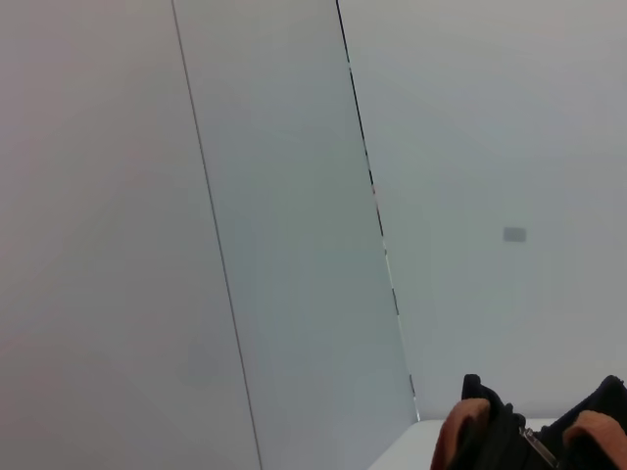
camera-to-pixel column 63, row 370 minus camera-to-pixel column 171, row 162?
-13.3 cm
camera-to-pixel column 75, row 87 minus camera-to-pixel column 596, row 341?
-33.3 cm
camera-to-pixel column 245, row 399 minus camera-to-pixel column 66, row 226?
14.2 cm
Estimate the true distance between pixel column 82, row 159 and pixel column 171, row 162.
10.1 cm
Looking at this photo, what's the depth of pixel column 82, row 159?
48.6 cm
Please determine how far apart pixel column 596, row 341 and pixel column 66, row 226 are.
70.2 cm
